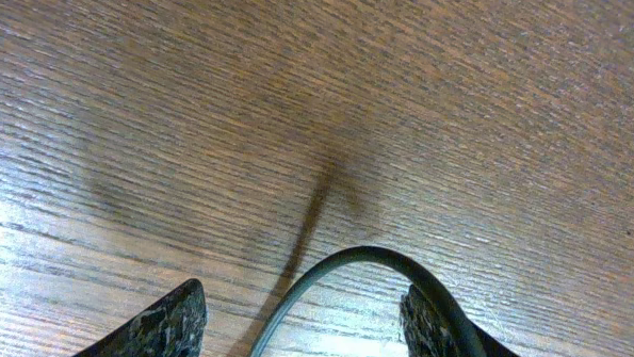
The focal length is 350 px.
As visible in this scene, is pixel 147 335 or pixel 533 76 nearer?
pixel 147 335

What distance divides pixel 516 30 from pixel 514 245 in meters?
0.070

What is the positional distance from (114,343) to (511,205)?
0.384 ft

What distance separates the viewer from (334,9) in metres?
0.095

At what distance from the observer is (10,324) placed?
0.345ft

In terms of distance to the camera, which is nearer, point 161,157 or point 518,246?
point 161,157

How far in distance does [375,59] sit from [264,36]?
0.032m

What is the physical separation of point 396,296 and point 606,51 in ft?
0.334

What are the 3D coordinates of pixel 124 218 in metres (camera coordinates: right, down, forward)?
(-0.057, 0.012, 0.101)

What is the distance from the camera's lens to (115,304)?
0.108 metres

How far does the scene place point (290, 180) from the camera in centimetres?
10.4

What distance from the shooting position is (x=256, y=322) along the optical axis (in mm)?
115

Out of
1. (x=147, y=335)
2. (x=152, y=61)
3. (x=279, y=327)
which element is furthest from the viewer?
(x=279, y=327)

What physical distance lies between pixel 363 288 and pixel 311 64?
0.074m

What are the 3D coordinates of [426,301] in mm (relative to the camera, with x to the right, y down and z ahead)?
(26, 29, 83)

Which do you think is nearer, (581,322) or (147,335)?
(147,335)

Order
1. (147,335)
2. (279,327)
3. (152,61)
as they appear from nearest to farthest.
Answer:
(147,335) → (152,61) → (279,327)

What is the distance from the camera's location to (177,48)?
92mm

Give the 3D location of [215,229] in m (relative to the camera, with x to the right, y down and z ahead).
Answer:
(-0.031, 0.016, 0.105)

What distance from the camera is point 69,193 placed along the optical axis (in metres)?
0.097

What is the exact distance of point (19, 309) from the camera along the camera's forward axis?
10.4 cm

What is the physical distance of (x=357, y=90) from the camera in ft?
0.330

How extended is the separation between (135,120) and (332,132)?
0.056m
